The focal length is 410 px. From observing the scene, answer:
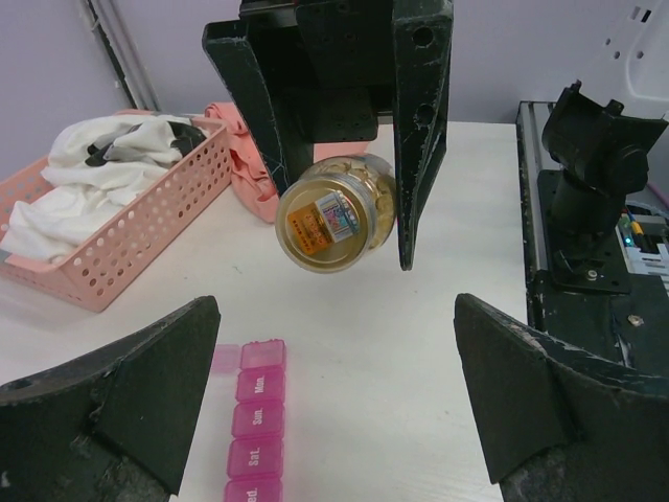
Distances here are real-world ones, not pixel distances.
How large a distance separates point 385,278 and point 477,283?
9.3cm

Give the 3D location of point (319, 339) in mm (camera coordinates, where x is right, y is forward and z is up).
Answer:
(-20, 385, -84)

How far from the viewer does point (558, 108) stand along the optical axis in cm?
37.8

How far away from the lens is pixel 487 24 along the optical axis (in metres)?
0.608

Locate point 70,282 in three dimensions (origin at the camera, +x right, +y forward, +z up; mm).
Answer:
(-263, 392, -32)

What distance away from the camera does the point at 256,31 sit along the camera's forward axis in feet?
0.552

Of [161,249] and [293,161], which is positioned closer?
[293,161]

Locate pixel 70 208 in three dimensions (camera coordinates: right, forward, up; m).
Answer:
(-0.328, 0.490, 0.050)

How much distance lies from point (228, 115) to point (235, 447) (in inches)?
20.13

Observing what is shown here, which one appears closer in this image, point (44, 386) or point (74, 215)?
point (44, 386)

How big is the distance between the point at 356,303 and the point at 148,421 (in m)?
0.323

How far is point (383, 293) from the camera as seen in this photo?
418mm

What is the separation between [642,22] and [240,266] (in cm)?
42.2

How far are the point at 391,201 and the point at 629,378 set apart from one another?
12.7 centimetres

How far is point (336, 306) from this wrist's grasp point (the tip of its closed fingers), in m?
0.265

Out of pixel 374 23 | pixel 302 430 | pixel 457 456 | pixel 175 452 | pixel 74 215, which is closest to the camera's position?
pixel 175 452

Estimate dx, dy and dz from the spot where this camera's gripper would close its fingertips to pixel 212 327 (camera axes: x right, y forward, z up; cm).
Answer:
(-4.2, -0.7, -0.8)

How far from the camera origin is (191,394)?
121 mm

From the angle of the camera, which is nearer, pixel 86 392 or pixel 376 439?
pixel 86 392

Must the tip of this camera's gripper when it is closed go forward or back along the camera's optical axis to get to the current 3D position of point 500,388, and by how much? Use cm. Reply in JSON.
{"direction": "back", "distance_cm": 4.3}

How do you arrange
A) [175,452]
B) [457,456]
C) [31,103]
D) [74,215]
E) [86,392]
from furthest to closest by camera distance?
[31,103] > [74,215] > [457,456] > [175,452] > [86,392]

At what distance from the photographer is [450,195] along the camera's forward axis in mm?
521

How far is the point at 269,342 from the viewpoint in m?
0.364

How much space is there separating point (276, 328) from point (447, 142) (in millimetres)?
390

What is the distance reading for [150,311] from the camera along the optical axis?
0.432 m

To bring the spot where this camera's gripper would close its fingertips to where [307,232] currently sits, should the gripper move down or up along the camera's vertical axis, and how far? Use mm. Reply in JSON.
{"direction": "up", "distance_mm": 26}

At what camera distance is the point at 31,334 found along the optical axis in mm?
426
